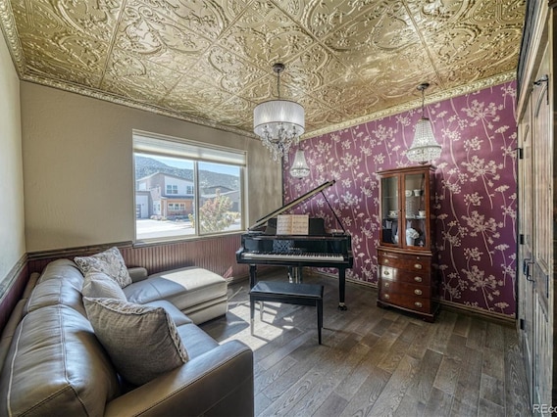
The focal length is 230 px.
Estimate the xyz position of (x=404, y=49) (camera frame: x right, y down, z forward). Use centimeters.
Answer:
(114, -143, 203)

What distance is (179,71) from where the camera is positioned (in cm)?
240

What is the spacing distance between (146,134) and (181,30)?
1797 millimetres

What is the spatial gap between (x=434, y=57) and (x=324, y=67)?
1.04 meters

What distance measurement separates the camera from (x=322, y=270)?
14.0ft

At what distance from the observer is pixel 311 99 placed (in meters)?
3.01

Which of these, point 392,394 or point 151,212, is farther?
point 151,212

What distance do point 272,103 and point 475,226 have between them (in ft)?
8.93

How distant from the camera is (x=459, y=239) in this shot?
277 cm

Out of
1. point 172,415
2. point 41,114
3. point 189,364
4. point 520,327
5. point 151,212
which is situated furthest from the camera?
point 151,212

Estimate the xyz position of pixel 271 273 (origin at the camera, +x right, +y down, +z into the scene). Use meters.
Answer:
(-0.13, 1.25, 4.41)

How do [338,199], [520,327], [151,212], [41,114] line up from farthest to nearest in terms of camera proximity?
[338,199] > [151,212] > [41,114] > [520,327]

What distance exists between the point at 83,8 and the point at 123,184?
6.24 feet

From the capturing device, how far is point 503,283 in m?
2.50

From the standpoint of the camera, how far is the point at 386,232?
3.06 meters

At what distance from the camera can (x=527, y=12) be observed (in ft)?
4.87

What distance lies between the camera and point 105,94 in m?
2.83

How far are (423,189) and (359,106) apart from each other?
1438 mm

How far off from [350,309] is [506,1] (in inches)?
124

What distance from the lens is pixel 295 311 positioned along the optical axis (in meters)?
2.91

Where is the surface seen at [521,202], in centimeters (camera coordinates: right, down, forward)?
(229, -6, 211)

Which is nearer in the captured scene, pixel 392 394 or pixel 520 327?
pixel 392 394
